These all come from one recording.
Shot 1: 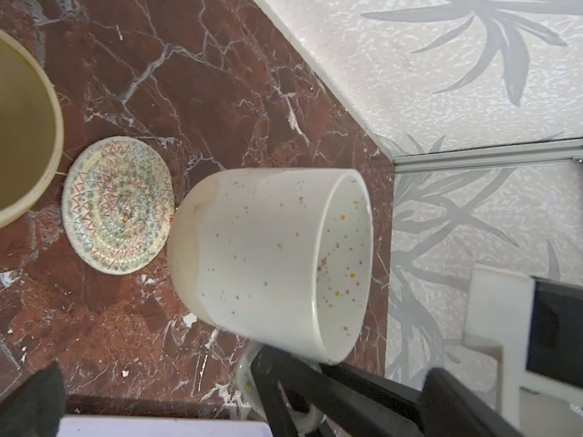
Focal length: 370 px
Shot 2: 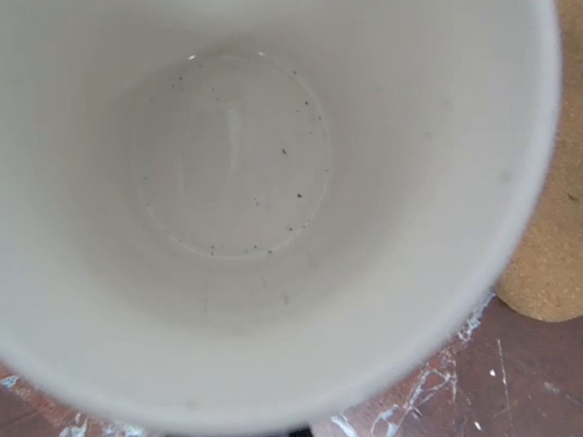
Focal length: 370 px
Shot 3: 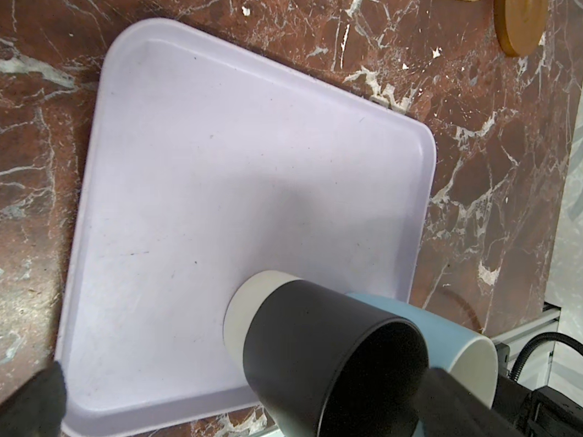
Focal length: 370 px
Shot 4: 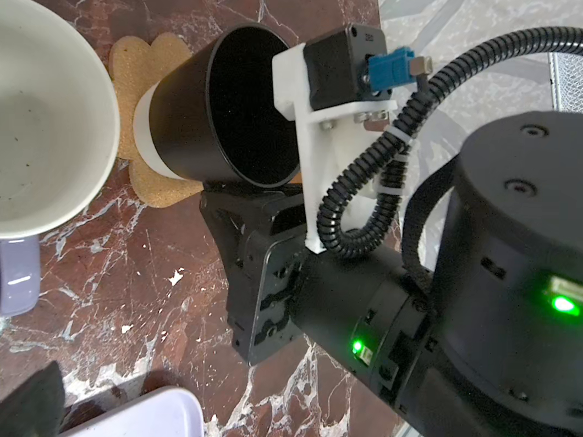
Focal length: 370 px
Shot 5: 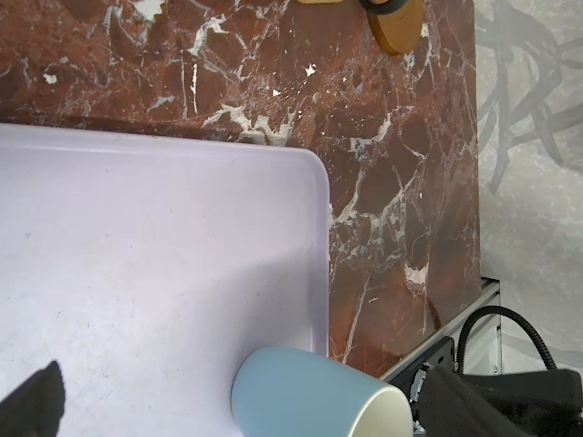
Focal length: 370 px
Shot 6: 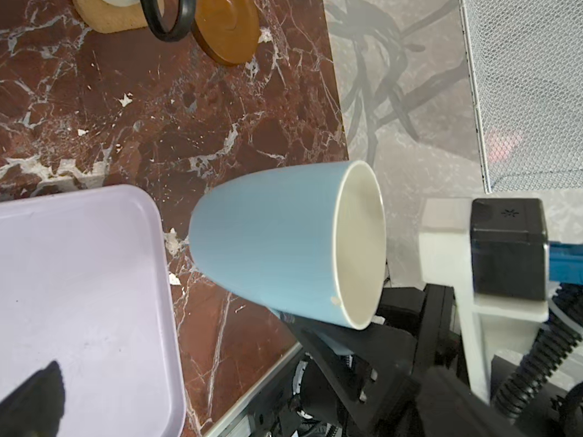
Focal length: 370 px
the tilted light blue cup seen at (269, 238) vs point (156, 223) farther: Point (156, 223)
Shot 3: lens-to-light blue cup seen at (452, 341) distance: 10.3 inches
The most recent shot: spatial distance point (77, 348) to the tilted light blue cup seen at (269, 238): 7.3 inches
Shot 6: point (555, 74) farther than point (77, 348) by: 10.3 inches
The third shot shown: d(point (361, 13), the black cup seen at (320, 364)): 9.6 inches
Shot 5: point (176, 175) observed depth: 9.3 inches
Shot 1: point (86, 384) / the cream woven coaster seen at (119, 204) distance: 5.1 inches
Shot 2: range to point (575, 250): 6.1 inches
